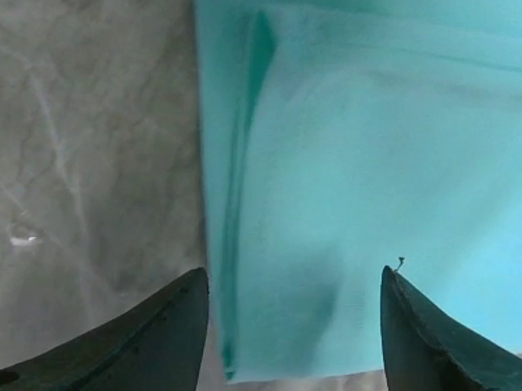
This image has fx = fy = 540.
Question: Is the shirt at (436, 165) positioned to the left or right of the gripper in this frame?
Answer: Right

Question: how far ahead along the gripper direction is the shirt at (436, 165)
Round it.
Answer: Approx. 0.04 meters

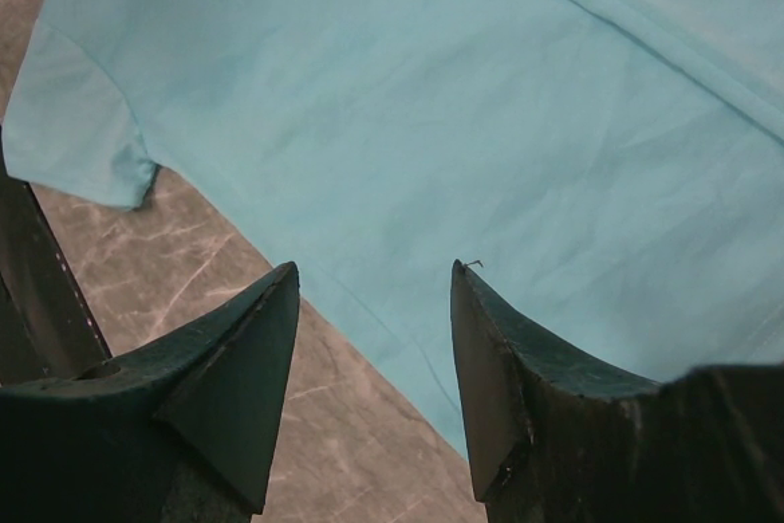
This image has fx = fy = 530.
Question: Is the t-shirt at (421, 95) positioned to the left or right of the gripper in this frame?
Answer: Right

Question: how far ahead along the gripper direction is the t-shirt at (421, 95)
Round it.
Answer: Approx. 0.17 meters

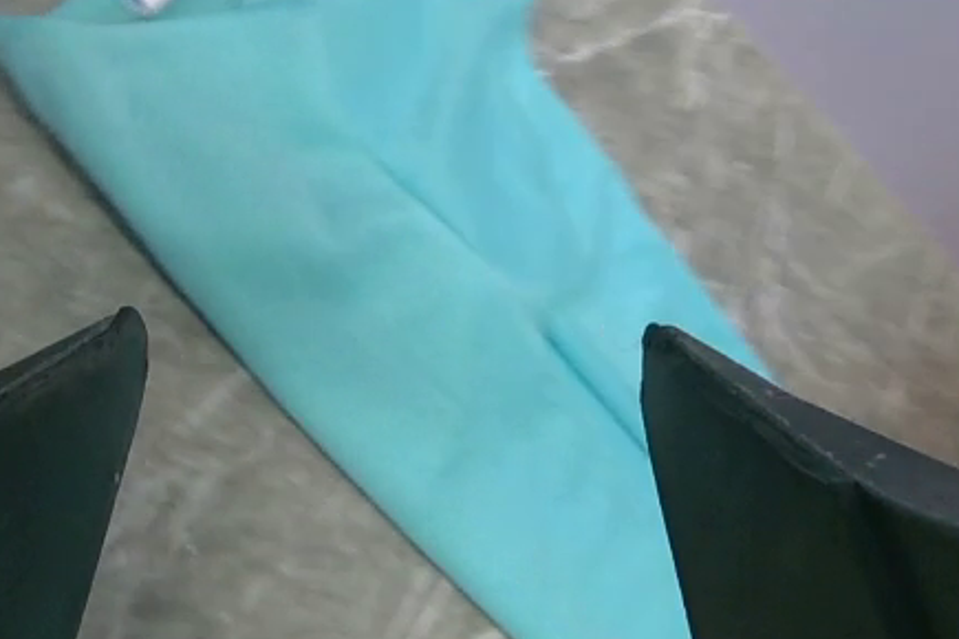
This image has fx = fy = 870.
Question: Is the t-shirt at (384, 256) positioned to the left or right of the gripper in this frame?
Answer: Left

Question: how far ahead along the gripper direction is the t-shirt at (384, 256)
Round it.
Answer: Approx. 0.15 meters

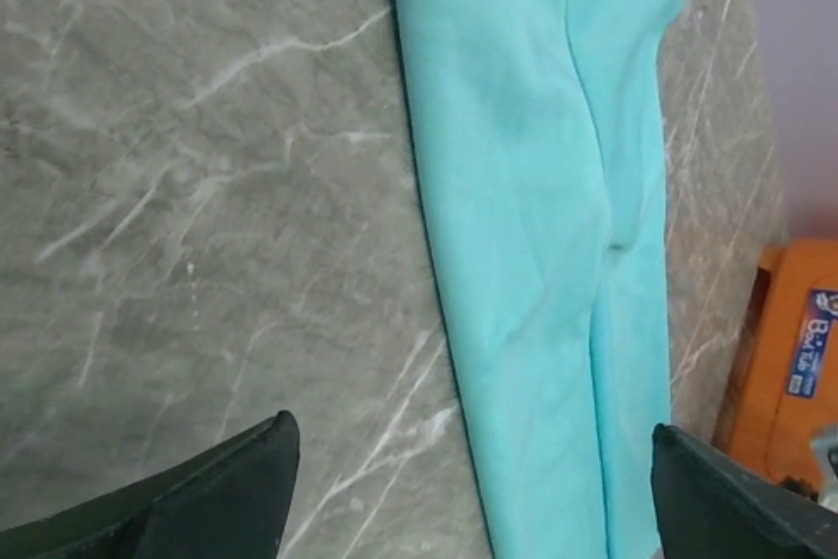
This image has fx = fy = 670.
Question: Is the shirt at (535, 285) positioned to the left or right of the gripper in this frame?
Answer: Right

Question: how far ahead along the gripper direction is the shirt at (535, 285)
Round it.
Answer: Approx. 0.15 meters

